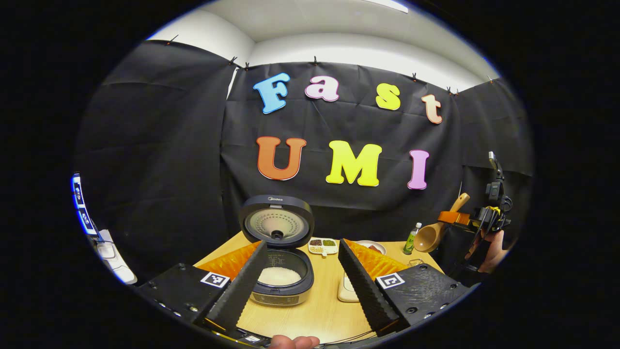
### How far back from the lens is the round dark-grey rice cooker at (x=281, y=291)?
About 0.30 m.

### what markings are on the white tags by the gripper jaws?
They have black-and-white square marker patterns.

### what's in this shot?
A fisheye view of a two-jawed gripper over a wooden table with kitchen items, with black cloth and colourful letters behind it.

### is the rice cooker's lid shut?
No, the lid is standing open.

